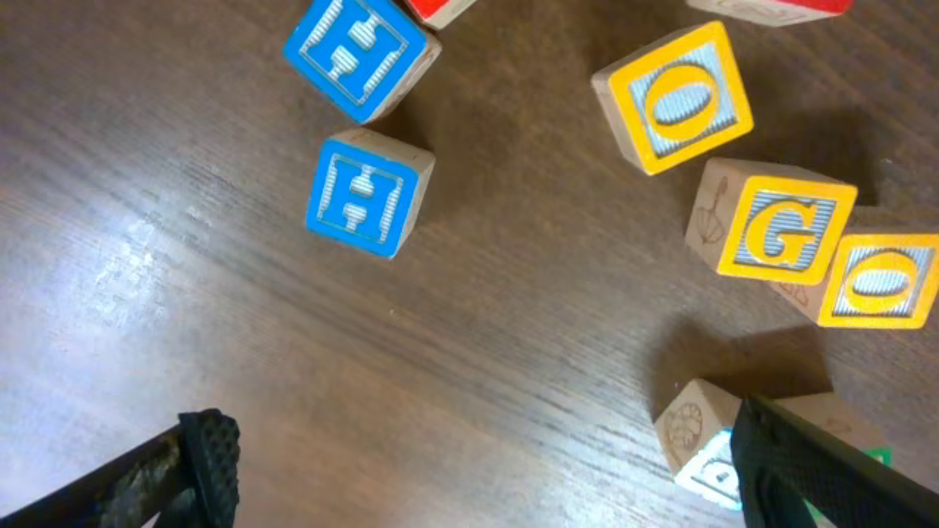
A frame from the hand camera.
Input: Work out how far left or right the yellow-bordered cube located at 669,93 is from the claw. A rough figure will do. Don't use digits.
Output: Right five centimetres
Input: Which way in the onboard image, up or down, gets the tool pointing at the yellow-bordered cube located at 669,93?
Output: Up
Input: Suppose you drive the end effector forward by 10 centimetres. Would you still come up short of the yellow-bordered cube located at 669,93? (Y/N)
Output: N
